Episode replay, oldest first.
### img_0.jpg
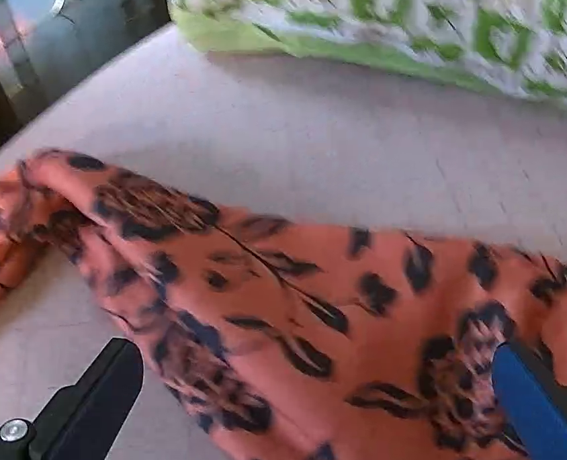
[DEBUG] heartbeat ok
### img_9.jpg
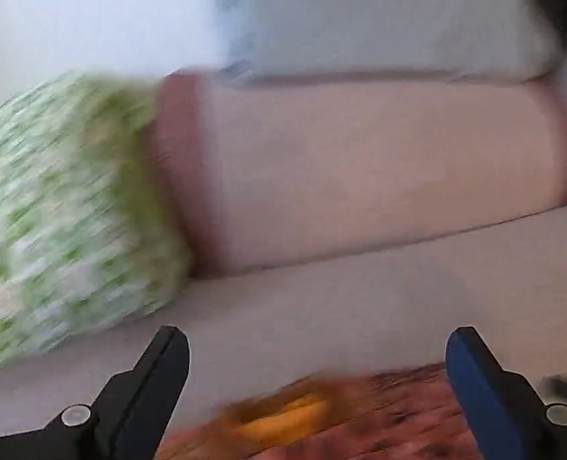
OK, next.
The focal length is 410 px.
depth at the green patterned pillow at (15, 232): 16.8 in
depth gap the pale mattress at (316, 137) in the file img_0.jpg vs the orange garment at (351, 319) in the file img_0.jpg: 4.4 in
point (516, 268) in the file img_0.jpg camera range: 8.0 in
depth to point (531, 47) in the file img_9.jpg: 27.5 in
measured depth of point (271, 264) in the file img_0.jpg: 8.4 in
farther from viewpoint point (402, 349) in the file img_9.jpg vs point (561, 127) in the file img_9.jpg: point (561, 127) in the file img_9.jpg
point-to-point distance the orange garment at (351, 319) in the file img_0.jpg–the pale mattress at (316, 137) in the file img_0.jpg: 6.2 in
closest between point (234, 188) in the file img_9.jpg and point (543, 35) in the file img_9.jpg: point (234, 188) in the file img_9.jpg
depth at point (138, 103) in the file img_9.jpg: 23.5 in
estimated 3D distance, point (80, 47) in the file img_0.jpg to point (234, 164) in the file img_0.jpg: 23.1 in
